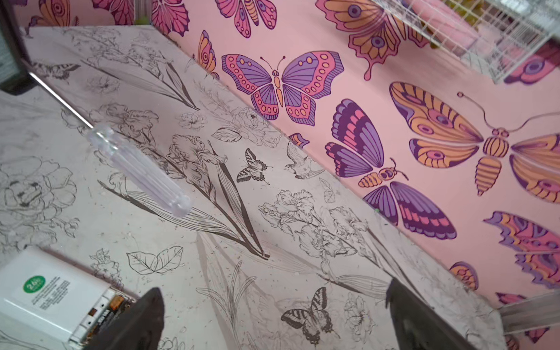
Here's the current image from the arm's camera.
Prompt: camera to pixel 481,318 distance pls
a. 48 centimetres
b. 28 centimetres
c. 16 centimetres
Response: a. 48 centimetres

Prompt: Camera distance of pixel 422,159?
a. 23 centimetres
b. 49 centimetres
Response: b. 49 centimetres

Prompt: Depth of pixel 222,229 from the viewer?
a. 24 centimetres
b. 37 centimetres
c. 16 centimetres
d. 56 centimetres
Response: b. 37 centimetres

